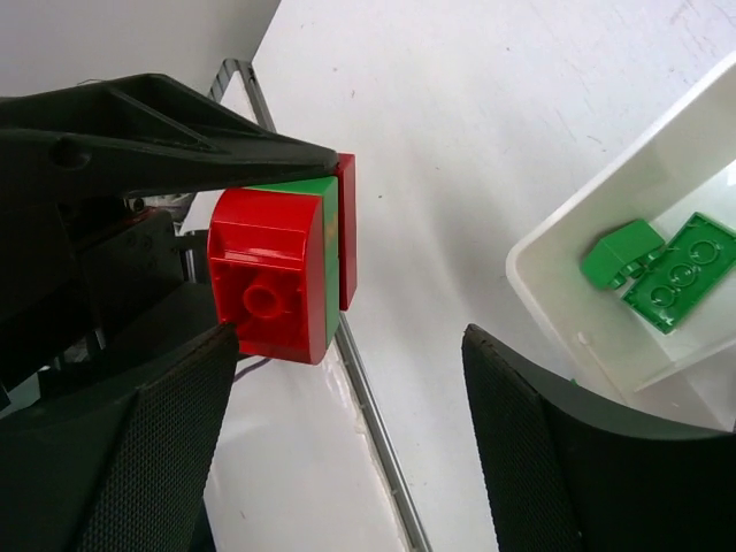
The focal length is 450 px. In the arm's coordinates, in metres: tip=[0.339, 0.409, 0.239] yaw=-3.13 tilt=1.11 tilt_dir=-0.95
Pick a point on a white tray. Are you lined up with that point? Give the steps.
White tray: pixel (552, 289)
Going straight down, the gripper lands at: (544, 305)
Offset right in the image ≈ -0.003 m
Offset up in the image ≈ 0.007 m
Image right, in the arm's axes = (cos(yaw), sin(yaw)) = (cos(-3.13), sin(-3.13)) = (-1.000, -0.012)
Image up, in the arm's axes = (-sin(yaw), cos(yaw)) = (0.012, -1.000)
Move = offset right × image right + offset up × image up = -0.003 × (-1.000, -0.012) + 0.007 × (0.012, -1.000) = (0.003, -0.007) m
Goal = tip + move = (0.339, 0.409) + (0.003, -0.007) = (0.342, 0.402) m
Distance to move = √(0.003² + (-0.007)²) = 0.008 m
Lined up (within 0.02 m)? 0.008 < 0.02, so yes
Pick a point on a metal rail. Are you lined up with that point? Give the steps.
Metal rail: pixel (380, 437)
Going straight down, the gripper lands at: (544, 305)
Offset right in the image ≈ -0.230 m
Offset up in the image ≈ -0.171 m
Image right, in the arm's axes = (cos(yaw), sin(yaw)) = (cos(-3.13), sin(-3.13)) = (-1.000, -0.012)
Image up, in the arm's axes = (-sin(yaw), cos(yaw)) = (0.012, -1.000)
Move = offset right × image right + offset up × image up = -0.230 × (-1.000, -0.012) + (-0.171) × (0.012, -1.000) = (0.228, 0.174) m
Goal = tip + move = (0.339, 0.409) + (0.228, 0.174) = (0.567, 0.583) m
Distance to move = √(0.228² + 0.174²) = 0.287 m
Lined up (within 0.02 m)? 0.287 ≥ 0.02, so no
